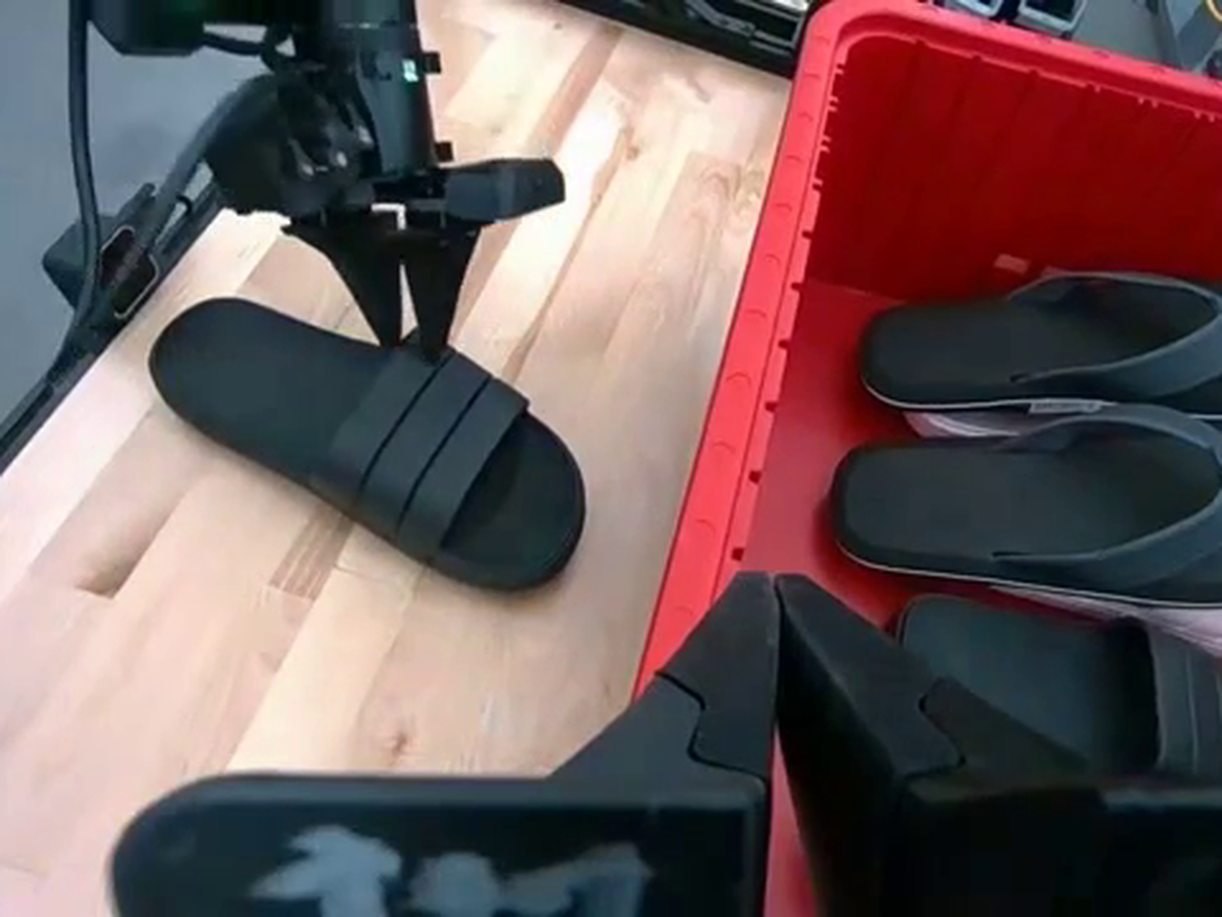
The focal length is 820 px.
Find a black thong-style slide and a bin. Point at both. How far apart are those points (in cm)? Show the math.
Black thong-style slide: pixel (388, 429), depth ≈ 42.7 cm
Bin: pixel (999, 154), depth ≈ 48.7 cm
Gap in the image plane ≈ 38.0 cm
Depth gap = 48.7 - 42.7 = 6.0 cm
Distance = sqrt(gap in the image plane^2 + depth gap^2) = sqrt(38.0^2 + 6.0^2) = 38.5 cm
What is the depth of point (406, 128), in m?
0.379
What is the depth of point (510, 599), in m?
0.456
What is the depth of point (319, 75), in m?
0.367
